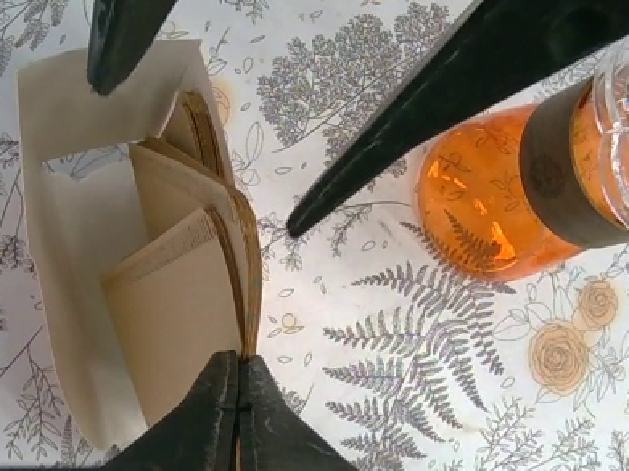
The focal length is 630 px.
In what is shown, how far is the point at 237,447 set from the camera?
0.300 feet

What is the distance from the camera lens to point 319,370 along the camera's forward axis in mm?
316

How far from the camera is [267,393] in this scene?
0.114 m

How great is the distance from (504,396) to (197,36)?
251 millimetres

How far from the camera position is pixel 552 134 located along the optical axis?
263 mm

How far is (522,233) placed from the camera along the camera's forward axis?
29.7 cm

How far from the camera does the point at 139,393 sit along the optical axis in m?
0.233

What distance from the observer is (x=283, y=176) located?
1.067ft

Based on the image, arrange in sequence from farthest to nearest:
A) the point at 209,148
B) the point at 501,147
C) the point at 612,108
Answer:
1. the point at 501,147
2. the point at 612,108
3. the point at 209,148

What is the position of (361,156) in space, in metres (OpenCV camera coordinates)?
(0.009, -0.016, 0.129)

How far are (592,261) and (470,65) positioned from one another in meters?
0.305

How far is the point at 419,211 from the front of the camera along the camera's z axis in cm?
34.7

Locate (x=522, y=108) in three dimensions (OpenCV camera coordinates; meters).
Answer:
(0.095, -0.058, 0.309)

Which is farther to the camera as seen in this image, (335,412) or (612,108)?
(335,412)

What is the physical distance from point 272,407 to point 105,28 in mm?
88

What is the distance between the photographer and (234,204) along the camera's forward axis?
0.475 ft

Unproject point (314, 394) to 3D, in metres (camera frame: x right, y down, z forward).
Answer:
(0.000, 0.080, 0.313)

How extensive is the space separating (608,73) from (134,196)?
19.8 centimetres

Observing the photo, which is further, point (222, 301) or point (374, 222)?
point (374, 222)

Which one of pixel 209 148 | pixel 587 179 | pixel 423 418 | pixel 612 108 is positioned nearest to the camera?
pixel 209 148

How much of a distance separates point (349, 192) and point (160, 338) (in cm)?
9.3

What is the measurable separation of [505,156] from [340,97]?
0.313 feet

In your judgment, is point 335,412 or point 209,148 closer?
point 209,148
